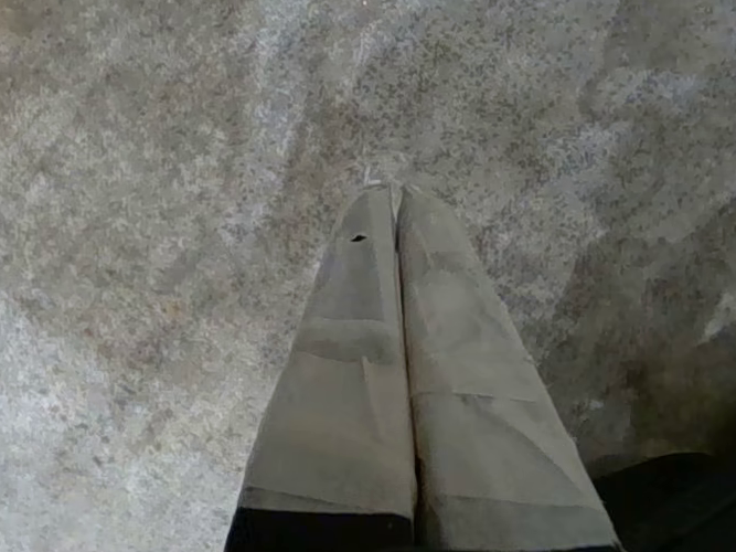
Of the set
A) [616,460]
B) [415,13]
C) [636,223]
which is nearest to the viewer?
[415,13]

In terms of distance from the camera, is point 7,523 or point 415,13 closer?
point 415,13

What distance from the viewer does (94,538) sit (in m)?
0.586

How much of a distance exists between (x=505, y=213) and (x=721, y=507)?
0.235 m

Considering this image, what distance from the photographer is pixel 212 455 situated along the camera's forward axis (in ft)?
1.859

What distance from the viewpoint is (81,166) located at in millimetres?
507

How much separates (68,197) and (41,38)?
114 millimetres

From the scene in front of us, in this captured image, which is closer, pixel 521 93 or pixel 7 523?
pixel 521 93

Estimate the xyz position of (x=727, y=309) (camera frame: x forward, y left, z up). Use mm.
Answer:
(540, -263, -24)

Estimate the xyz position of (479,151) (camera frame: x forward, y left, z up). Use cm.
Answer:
(50.9, -7.8, 8.8)

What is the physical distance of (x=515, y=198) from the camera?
20.39 inches

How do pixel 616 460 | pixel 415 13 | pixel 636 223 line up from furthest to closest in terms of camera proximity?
1. pixel 616 460
2. pixel 636 223
3. pixel 415 13

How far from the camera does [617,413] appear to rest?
561mm

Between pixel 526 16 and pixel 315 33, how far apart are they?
0.477 feet

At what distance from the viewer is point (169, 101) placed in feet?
1.629

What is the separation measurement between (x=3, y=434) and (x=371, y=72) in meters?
0.405

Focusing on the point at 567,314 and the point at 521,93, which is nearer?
the point at 521,93

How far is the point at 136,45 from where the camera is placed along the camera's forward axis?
48.7 centimetres

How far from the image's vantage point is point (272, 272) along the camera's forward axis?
0.530 m

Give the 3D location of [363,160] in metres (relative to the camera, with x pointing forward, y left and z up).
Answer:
(0.510, 0.004, 0.082)

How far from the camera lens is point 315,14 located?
48.4 cm

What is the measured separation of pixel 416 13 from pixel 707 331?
31.6 centimetres

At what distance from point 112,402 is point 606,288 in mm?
387
